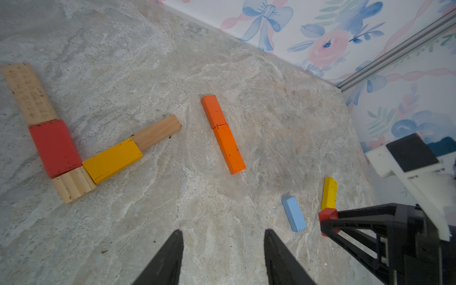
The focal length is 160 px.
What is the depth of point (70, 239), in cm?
17.5
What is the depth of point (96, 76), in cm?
24.0
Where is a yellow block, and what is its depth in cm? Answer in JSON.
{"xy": [112, 160], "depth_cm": 20.4}
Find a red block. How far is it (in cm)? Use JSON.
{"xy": [54, 147], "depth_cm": 18.1}
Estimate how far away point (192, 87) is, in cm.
31.7
